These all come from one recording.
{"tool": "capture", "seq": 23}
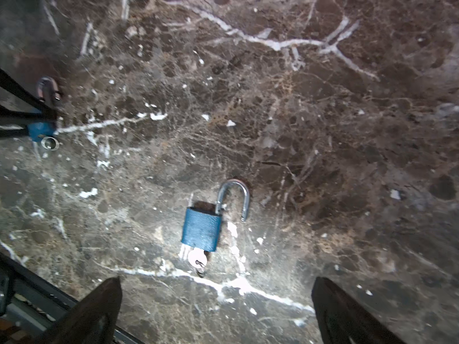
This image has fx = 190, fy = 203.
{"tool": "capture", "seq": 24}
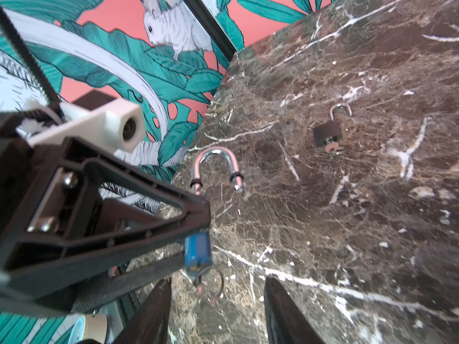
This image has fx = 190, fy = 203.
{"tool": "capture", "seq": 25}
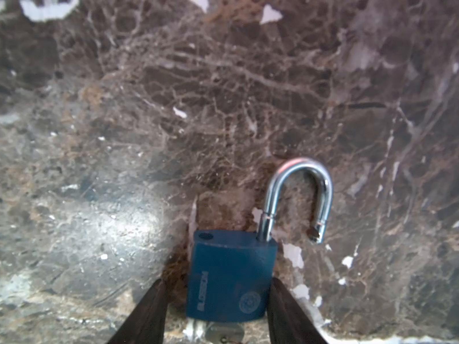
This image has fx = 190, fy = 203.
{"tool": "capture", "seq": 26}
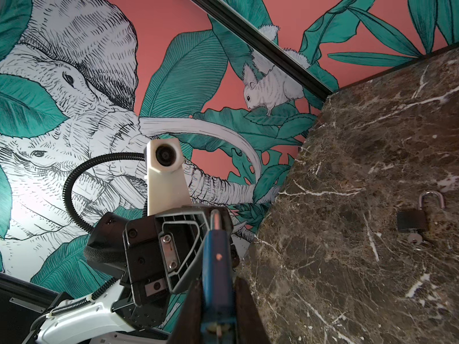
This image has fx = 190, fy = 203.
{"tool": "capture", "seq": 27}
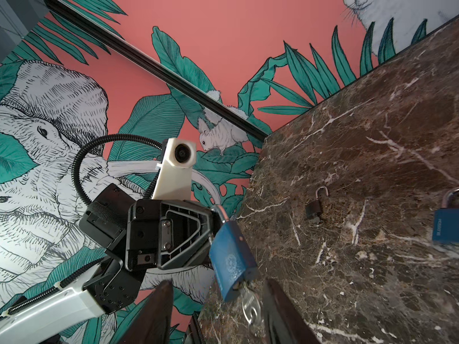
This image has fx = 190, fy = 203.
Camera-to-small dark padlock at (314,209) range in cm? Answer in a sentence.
The small dark padlock at (314,209) lies at roughly 39.8 cm from the camera.

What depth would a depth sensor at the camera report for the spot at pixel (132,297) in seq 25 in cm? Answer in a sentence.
The spot at pixel (132,297) in seq 25 is at a depth of 9.2 cm.

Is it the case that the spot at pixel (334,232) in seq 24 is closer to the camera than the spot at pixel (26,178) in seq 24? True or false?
False.

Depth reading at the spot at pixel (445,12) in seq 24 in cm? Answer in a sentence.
The camera is separated from the spot at pixel (445,12) in seq 24 by 27.0 cm.

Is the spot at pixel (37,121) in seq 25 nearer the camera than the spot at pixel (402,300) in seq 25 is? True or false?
True.

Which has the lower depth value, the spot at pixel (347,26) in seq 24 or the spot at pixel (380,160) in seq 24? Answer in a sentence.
Between the spot at pixel (347,26) in seq 24 and the spot at pixel (380,160) in seq 24, the lens is nearest to the spot at pixel (380,160) in seq 24.

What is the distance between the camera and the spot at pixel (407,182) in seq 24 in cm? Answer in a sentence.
From the lens, the spot at pixel (407,182) in seq 24 is about 21.1 cm away.

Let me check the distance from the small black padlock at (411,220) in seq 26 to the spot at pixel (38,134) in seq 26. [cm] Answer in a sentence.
The actual distance between the small black padlock at (411,220) in seq 26 and the spot at pixel (38,134) in seq 26 is close to 86.9 cm.

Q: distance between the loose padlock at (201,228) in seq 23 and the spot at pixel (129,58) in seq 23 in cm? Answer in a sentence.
From the loose padlock at (201,228) in seq 23 to the spot at pixel (129,58) in seq 23 it is 20.4 cm.

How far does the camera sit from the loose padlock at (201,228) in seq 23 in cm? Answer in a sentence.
The distance between the lens and the loose padlock at (201,228) in seq 23 is 18.8 cm.

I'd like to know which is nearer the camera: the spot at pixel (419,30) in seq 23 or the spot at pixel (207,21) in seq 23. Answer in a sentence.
Looking at the spot at pixel (419,30) in seq 23 and the spot at pixel (207,21) in seq 23, what sits nearer the lens is the spot at pixel (419,30) in seq 23.

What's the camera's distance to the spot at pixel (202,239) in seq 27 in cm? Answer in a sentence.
The estimated depth of the spot at pixel (202,239) in seq 27 from the camera is 15.9 cm.

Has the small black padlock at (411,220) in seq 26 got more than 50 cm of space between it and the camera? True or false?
False.

